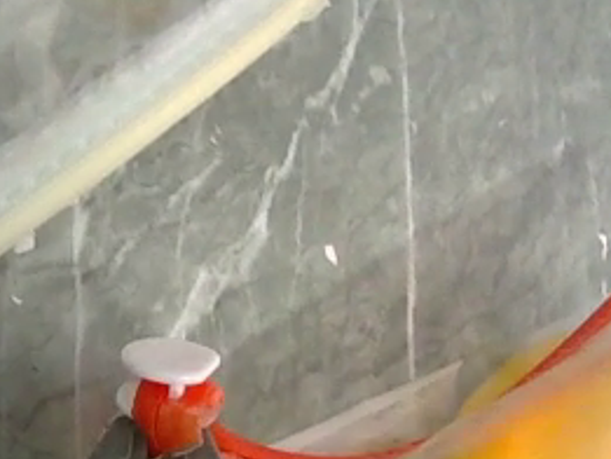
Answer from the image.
(1) What distance is the surface at [555, 144] from the camera at?
(A) 12.8 in (B) 20.9 in
Solution: A
(2) How far from the surface at [225, 350] is the surface at [209, 12]?
(A) 2.6 in (B) 4.0 in (C) 6.4 in
Solution: A
(3) What distance is the surface at [225, 350] from the camera at?
(A) 11.7 in (B) 2.8 in (C) 4.5 in (D) 7.2 in
Solution: D
(4) what is distance between the surface at [162, 289] and the surface at [525, 144]
(A) 6.7 in (B) 1.8 in (C) 3.5 in
Solution: A
